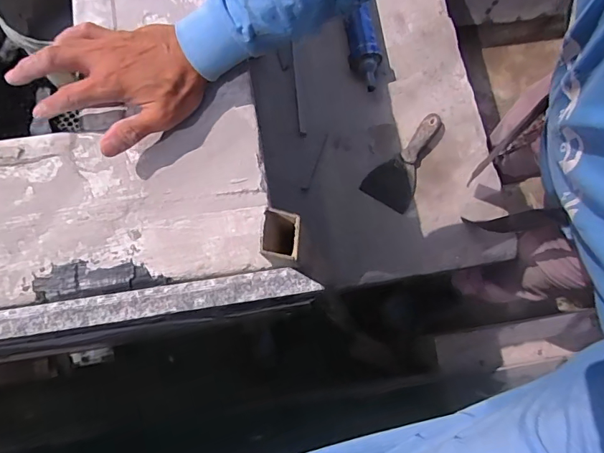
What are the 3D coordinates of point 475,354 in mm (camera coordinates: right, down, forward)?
(454, 334, 1166)

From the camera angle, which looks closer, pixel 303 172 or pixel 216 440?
pixel 303 172

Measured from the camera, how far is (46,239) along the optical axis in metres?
0.391

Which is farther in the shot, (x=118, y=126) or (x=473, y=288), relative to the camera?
(x=473, y=288)

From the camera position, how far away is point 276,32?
1.272ft

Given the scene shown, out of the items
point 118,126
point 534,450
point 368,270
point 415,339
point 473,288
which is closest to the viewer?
point 534,450

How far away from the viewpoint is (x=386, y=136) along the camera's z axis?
0.861 meters

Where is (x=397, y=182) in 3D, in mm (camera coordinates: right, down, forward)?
(178, -83, 839)

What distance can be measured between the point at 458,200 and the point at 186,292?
2.212 ft

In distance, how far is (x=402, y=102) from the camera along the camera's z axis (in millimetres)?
878

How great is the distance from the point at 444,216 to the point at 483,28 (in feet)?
3.748

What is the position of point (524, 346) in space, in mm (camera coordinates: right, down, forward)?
(585, 316, 1175)

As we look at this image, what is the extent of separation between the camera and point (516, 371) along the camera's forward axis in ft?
3.586

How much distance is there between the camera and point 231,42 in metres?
0.380

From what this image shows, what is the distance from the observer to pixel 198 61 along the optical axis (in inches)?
15.49

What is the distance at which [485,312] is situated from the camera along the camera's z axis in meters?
1.358

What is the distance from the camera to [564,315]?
3.968 ft

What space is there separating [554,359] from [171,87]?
3.820 ft

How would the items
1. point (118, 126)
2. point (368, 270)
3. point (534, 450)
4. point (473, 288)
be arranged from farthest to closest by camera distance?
point (473, 288)
point (368, 270)
point (118, 126)
point (534, 450)

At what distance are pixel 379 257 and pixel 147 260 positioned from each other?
499mm

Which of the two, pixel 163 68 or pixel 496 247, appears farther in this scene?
pixel 496 247

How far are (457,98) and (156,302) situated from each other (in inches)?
31.13

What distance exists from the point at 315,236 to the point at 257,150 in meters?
0.395
